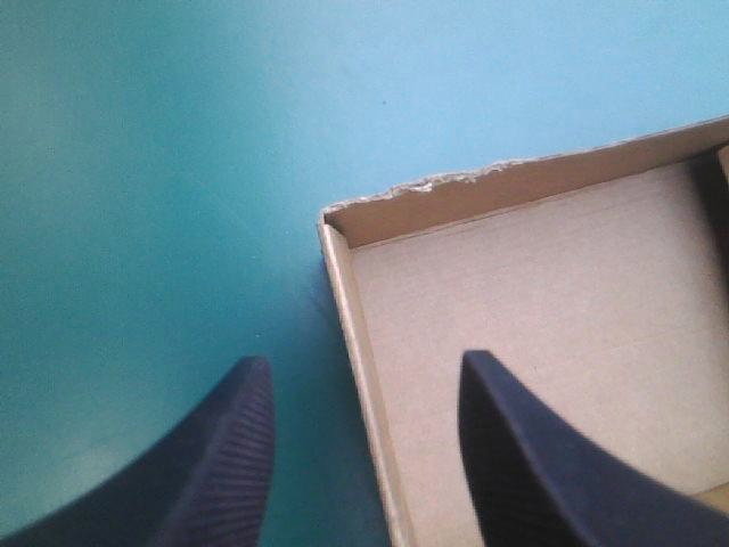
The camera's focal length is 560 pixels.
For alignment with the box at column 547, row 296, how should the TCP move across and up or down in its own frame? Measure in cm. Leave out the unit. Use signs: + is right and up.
[10.5, -6.7]
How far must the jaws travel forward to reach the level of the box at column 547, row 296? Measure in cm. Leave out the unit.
18.4
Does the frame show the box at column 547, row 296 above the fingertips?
yes
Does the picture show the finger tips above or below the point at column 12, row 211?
below
